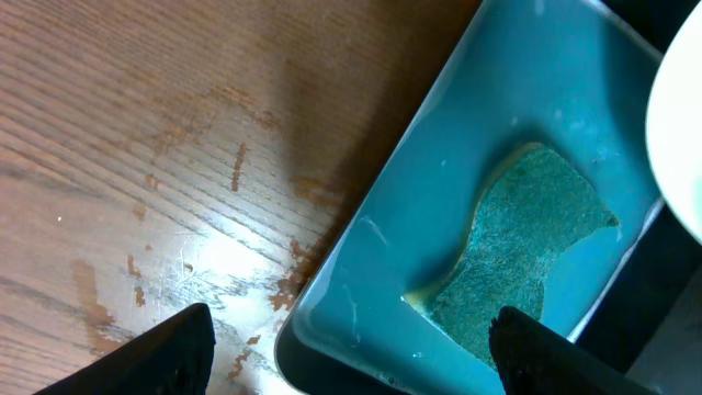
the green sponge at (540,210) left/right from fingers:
10 cm to the right
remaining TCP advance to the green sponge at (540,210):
10 cm
